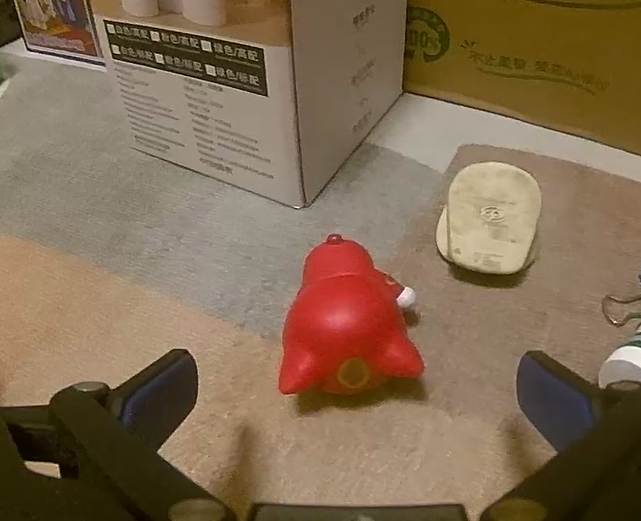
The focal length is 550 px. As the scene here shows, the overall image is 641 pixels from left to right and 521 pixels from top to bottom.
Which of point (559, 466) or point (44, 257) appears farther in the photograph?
point (44, 257)

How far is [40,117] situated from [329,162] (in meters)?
0.229

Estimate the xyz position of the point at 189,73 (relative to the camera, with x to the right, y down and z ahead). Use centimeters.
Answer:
(-6.5, -9.0, 25.2)

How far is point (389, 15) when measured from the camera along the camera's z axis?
0.288m

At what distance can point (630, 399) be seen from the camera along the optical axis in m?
0.087

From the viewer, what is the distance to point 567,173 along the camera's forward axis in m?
0.294

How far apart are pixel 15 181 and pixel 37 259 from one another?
7.9cm

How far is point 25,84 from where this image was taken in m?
0.393

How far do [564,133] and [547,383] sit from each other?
254mm

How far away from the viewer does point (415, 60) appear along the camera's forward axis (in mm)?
338

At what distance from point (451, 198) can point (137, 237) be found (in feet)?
0.517

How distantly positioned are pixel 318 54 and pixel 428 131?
11.4 centimetres

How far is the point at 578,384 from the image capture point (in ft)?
0.348

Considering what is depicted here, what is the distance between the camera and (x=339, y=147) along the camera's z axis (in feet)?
0.960

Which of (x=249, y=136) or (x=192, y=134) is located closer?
(x=249, y=136)

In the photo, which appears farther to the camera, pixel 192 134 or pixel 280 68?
pixel 192 134

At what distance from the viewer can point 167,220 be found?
28.1cm

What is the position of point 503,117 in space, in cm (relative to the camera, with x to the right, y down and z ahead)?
(11.9, -9.3, 33.6)

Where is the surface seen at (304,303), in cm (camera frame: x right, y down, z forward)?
(-0.6, 1.5, 19.7)

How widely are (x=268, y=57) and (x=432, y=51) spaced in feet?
0.491

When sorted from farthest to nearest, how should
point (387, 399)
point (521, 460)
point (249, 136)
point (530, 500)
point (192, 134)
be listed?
point (192, 134) → point (249, 136) → point (387, 399) → point (521, 460) → point (530, 500)

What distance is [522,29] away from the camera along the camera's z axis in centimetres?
28.7

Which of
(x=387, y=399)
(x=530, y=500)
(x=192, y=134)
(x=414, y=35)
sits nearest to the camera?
(x=530, y=500)
